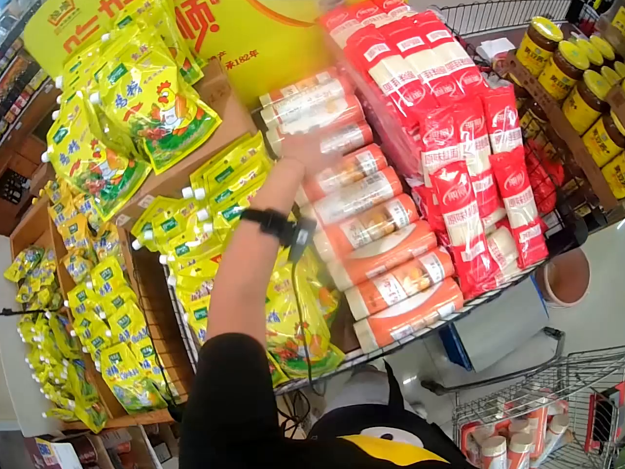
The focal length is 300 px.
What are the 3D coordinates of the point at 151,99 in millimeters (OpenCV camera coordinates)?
(-309, -251, 464)

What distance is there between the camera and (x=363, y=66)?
56.3cm

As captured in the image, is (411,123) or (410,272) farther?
(410,272)

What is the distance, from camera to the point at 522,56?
1.609ft

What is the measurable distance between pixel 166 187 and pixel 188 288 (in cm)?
23.4

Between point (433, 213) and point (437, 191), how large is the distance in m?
0.054

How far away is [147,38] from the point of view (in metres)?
0.397

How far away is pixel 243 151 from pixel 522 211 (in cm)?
60.9

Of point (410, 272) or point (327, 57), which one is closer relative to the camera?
point (410, 272)

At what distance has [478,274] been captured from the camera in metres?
0.564

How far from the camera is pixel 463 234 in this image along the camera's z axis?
545 millimetres

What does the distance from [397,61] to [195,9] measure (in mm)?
490

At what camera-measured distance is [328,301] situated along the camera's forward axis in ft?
2.054

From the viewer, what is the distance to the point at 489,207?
0.587 meters

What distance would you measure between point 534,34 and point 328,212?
661 mm

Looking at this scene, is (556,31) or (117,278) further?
(117,278)

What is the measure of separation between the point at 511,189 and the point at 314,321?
0.504 meters

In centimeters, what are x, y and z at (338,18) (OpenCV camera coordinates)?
(5.8, -53.7, 60.1)

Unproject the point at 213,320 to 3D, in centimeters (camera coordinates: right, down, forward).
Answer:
(-12.1, 10.4, 34.0)

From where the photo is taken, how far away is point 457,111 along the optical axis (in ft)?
1.576

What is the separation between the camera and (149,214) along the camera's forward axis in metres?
0.610
